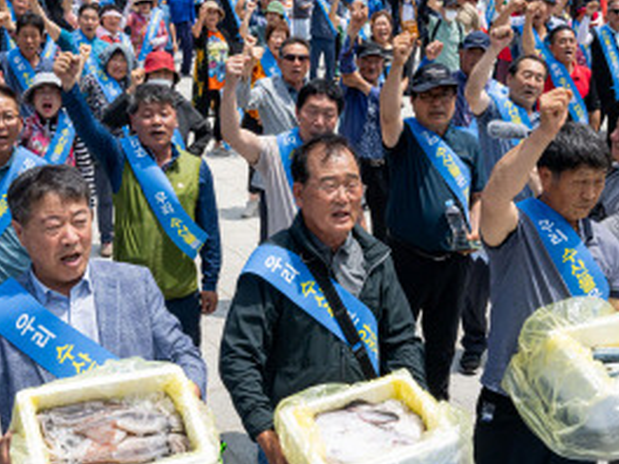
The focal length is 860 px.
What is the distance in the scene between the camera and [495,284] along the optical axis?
10.6 feet

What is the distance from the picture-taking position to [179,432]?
7.01 ft

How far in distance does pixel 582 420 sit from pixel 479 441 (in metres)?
0.76

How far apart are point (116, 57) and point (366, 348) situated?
19.4 feet

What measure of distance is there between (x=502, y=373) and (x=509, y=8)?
3.54m

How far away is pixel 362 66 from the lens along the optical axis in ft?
21.4

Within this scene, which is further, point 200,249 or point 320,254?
point 200,249

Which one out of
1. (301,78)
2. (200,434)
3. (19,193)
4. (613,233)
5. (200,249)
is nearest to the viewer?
(200,434)

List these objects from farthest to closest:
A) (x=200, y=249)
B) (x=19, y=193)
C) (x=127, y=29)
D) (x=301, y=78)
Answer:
(x=127, y=29)
(x=301, y=78)
(x=200, y=249)
(x=19, y=193)

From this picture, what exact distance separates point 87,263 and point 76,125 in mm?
1911

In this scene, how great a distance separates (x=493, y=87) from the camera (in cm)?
627

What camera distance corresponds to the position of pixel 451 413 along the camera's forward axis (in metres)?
2.34

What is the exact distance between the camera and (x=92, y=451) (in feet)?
6.63

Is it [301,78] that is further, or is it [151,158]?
[301,78]

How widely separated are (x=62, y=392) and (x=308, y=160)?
3.52ft

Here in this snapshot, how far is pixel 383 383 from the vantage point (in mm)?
2463

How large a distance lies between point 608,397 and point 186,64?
1510 centimetres

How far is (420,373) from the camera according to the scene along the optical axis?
2.82 meters

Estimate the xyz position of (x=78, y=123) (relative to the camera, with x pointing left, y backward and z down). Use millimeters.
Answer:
(1181, -4408, -554)

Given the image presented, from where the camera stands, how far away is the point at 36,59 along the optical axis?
27.0 ft

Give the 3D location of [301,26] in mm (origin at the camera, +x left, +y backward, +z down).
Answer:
(149, -14644, -3402)

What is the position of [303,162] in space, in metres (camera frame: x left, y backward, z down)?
(0.02, -2.78, -0.22)

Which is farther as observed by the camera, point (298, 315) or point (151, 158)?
point (151, 158)
